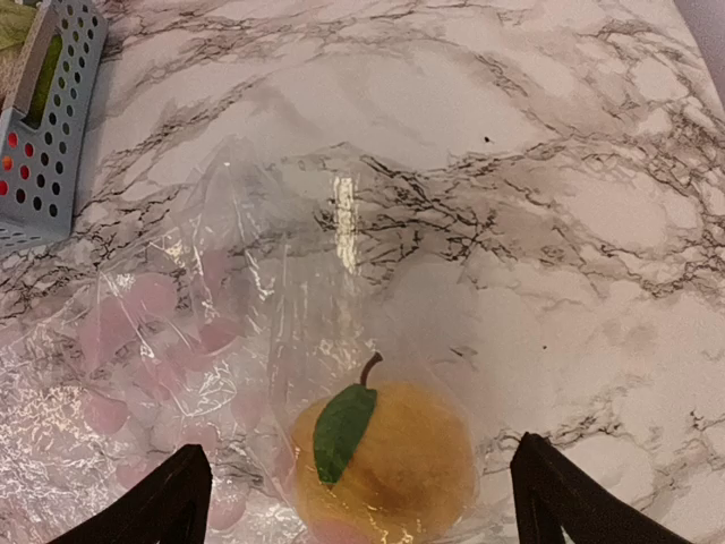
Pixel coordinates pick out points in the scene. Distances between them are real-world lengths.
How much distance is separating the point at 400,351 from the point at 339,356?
0.031 m

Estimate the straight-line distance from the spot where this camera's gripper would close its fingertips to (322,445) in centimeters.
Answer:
2.9

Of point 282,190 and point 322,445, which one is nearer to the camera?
point 322,445

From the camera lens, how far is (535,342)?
188 mm

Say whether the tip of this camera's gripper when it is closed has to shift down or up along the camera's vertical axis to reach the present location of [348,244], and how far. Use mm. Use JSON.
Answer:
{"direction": "up", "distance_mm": 64}

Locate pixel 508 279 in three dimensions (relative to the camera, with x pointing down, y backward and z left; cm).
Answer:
(0.5, -19.4, -8.1)

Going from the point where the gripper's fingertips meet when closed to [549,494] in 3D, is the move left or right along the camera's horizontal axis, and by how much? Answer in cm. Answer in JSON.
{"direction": "right", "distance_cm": 4.3}

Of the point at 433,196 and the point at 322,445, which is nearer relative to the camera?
the point at 322,445

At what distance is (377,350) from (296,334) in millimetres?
42

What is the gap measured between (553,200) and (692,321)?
0.414 feet

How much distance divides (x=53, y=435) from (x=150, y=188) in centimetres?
18.4

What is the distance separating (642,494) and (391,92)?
0.293 meters

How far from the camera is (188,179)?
8.45 inches

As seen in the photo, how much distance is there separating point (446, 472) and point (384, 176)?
0.148 meters

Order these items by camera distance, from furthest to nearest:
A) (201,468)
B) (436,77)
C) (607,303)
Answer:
(436,77)
(607,303)
(201,468)

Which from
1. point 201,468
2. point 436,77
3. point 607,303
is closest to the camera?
point 201,468

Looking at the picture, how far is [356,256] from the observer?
20.1 cm

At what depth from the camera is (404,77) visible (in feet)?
0.707

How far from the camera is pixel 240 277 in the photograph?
0.667 ft

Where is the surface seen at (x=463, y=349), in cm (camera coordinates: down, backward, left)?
(4.1, -19.0, -5.6)

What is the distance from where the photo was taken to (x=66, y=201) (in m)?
0.208

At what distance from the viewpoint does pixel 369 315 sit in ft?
0.642

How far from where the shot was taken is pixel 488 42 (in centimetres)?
21.7

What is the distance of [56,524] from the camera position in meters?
0.185

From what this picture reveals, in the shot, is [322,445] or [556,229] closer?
[322,445]

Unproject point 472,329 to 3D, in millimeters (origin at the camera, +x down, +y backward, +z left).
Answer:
(31, -191, -61)

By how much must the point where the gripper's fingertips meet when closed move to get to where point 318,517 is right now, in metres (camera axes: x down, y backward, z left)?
(0.035, -0.022, 0.014)
